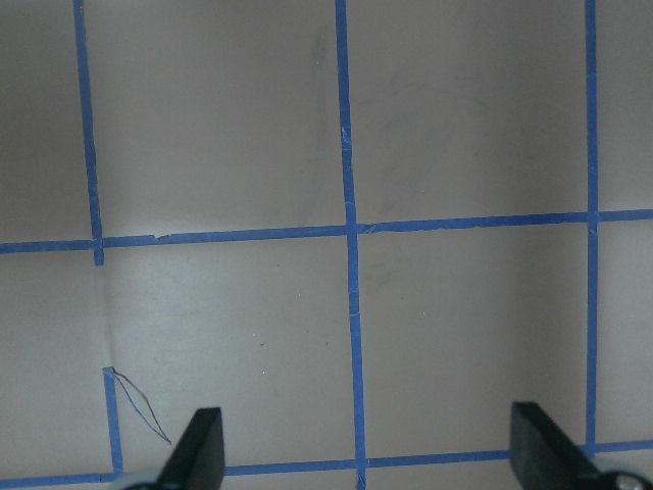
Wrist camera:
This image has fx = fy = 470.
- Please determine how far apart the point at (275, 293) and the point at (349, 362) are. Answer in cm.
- approx. 10.1 cm
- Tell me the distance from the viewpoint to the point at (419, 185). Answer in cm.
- approx. 45.9 cm
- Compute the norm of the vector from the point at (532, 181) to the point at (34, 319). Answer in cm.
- approx. 50.5 cm
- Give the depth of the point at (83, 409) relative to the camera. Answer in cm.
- approx. 47.4 cm
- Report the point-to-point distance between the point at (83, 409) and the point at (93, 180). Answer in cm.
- approx. 22.9 cm
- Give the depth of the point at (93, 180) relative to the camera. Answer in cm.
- approx. 45.2 cm
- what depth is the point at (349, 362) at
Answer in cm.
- approx. 47.4 cm
